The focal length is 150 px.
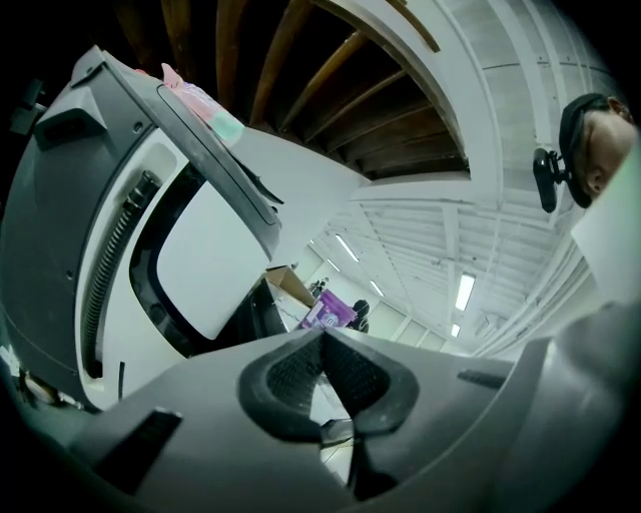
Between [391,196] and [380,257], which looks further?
[380,257]

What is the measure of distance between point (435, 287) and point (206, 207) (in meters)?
3.84

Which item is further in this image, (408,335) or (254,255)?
(408,335)

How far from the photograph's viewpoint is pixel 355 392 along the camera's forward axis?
0.229 feet

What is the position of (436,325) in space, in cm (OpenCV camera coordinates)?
(383.5, 236.5, 404.0)

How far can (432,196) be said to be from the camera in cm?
127.8

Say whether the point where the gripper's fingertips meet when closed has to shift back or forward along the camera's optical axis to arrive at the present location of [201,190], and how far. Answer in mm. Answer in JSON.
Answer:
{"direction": "forward", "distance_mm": 71}

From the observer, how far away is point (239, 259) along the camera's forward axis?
281 millimetres

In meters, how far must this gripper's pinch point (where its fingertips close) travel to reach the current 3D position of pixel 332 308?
0.43

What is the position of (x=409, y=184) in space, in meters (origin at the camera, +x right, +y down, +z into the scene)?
(0.933, -0.738, 1.385)

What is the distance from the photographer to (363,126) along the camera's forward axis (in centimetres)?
94.2

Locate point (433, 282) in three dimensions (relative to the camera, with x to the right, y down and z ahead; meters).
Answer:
(2.383, 0.591, 2.754)

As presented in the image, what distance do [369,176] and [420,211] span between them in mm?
856

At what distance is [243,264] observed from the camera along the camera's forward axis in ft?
0.97

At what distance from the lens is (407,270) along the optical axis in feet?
10.68

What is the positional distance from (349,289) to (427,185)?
211.58 inches

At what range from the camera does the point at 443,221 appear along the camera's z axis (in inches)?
64.45

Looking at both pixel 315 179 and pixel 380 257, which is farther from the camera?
pixel 380 257

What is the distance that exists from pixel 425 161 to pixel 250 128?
5.582 feet

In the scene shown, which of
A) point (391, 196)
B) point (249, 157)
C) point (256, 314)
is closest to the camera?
point (256, 314)

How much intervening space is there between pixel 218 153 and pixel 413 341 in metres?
6.33

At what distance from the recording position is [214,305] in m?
0.28

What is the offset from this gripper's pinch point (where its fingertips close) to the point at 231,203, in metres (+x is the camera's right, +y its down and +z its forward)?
(-0.156, -0.137, 0.113)

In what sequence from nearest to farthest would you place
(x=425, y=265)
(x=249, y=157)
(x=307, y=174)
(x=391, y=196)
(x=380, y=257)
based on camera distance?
(x=249, y=157) < (x=307, y=174) < (x=391, y=196) < (x=425, y=265) < (x=380, y=257)

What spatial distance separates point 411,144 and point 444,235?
4.585ft

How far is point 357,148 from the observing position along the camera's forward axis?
133.5cm

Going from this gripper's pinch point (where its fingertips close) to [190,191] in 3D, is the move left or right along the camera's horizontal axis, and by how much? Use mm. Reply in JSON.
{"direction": "left", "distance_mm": 198}
